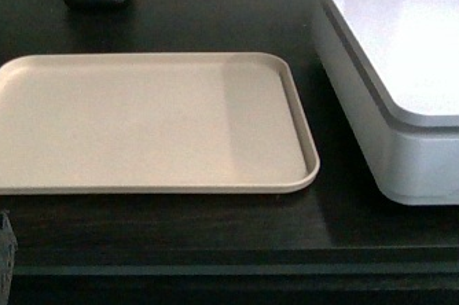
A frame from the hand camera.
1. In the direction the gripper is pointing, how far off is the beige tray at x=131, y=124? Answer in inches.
Approx. 13.6 in
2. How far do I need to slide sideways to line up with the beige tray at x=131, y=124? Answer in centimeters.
5.6 cm left
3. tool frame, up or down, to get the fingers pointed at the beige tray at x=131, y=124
Down
